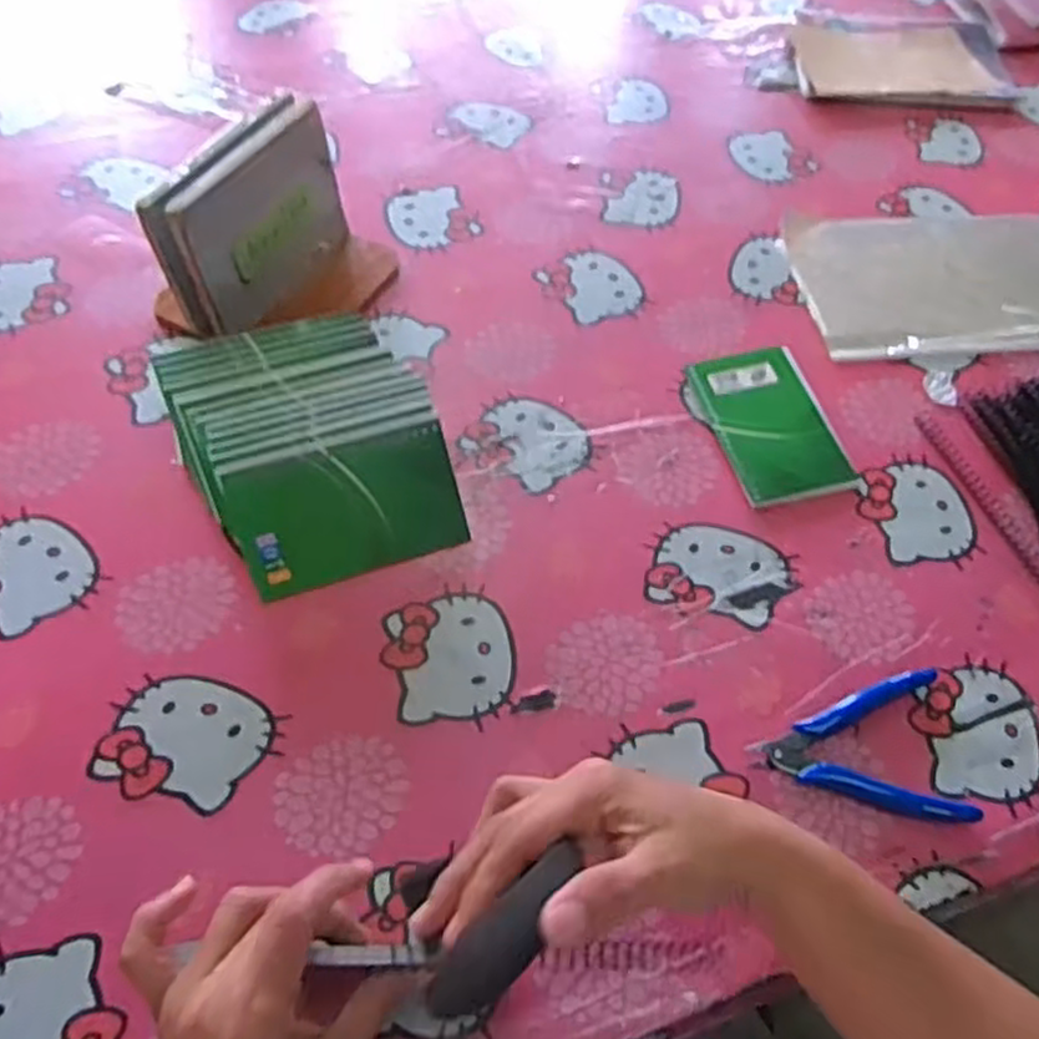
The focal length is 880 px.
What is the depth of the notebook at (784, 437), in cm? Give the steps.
Opposite edges: (729, 355), (810, 498)
Real size across the line of sight ≈ 11.7 cm
Size in the image = sqrt((810 - 729)^2 + (498 - 355)^2) = 164 px
Distance = focal length * real size / size in the image = 880 * 11.7 / 164 = 62.8 cm
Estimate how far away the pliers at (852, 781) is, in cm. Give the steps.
Opposite edges: (760, 749), (982, 817)
Real size across the line of sight ≈ 12.9 cm
Size in the image = sqrt((982 - 760)^2 + (817 - 749)^2) = 232 px
Distance = focal length * real size / size in the image = 880 * 12.9 / 232 = 48.9 cm
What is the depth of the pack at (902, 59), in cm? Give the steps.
Opposite edges: (793, 65), (1001, 68)
Real size across the line of sight ≈ 21.7 cm
Size in the image = sqrt((1001 - 793)^2 + (68 - 65)^2) = 208 px
Distance = focal length * real size / size in the image = 880 * 21.7 / 208 = 91.8 cm
